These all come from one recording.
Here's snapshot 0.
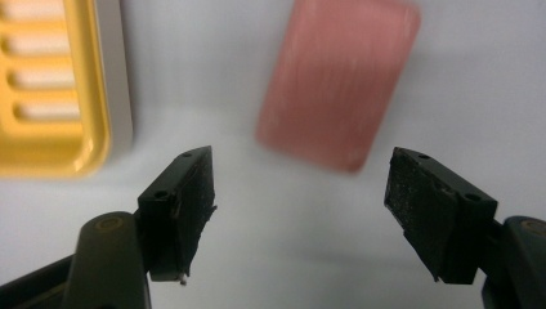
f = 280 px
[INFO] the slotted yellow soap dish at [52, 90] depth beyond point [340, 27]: 35 millimeters
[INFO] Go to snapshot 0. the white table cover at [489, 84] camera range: 138 millimeters
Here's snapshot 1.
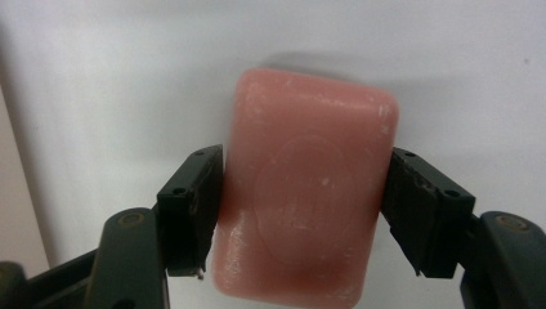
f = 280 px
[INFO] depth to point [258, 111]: 76 millimeters
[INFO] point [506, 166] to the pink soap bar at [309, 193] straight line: 98 millimeters
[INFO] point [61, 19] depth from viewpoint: 107 millimeters
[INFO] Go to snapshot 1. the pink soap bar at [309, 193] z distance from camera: 78 millimeters
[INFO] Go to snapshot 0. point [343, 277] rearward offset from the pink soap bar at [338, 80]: 50 millimeters
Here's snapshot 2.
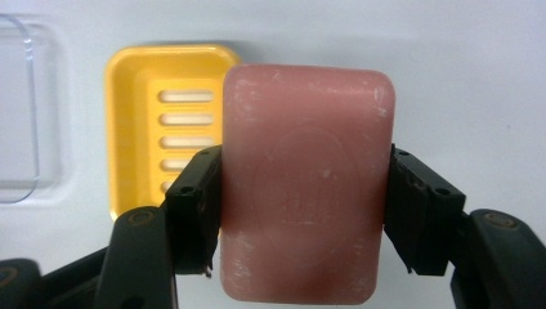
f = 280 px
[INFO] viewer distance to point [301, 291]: 88 millimeters
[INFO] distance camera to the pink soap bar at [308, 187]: 83 millimeters
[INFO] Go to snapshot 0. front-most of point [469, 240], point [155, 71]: point [469, 240]
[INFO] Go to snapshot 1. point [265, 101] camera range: 75 millimeters
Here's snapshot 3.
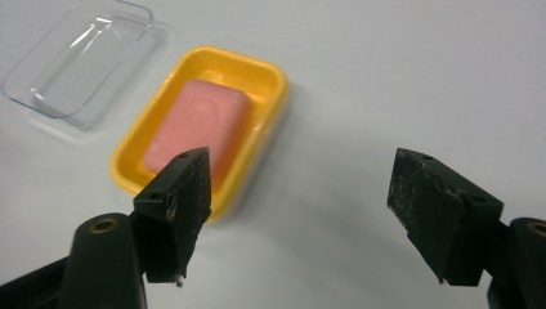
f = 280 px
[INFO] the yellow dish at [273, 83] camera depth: 215 millimeters
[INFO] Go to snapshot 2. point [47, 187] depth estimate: 228 millimeters
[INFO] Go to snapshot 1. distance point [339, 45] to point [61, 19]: 108 millimeters
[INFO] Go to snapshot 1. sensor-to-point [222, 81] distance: 111 millimeters
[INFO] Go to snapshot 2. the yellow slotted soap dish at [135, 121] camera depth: 204 millimeters
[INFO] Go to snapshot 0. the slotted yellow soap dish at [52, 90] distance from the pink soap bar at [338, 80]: 146 millimeters
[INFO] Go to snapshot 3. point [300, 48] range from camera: 262 millimeters
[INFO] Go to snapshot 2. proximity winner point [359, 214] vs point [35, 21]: point [359, 214]
